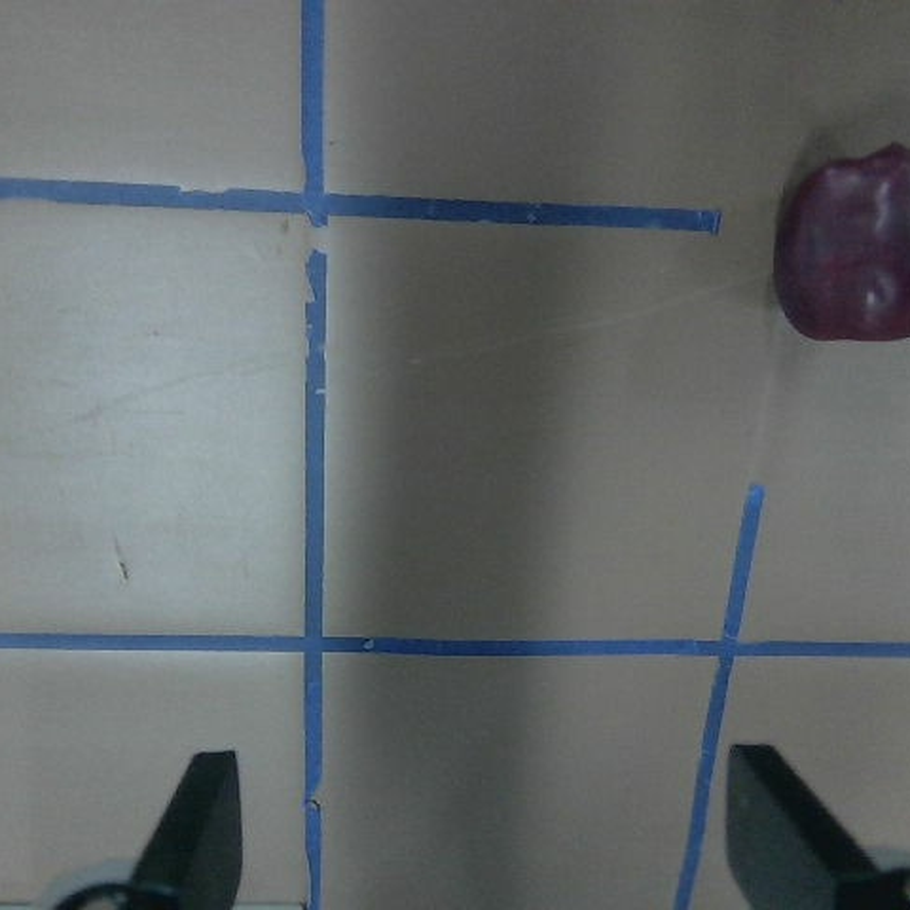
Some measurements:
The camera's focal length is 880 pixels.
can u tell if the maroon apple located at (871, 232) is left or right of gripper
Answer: right
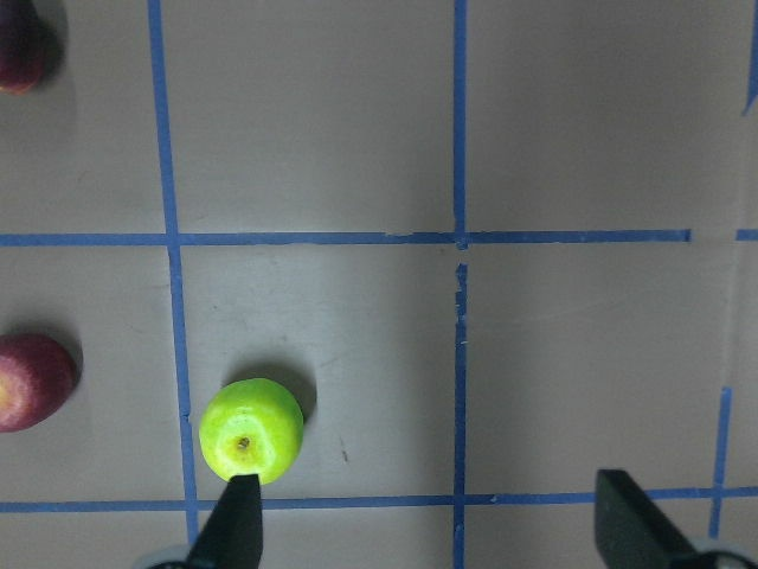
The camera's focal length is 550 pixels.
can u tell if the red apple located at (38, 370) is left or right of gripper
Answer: left
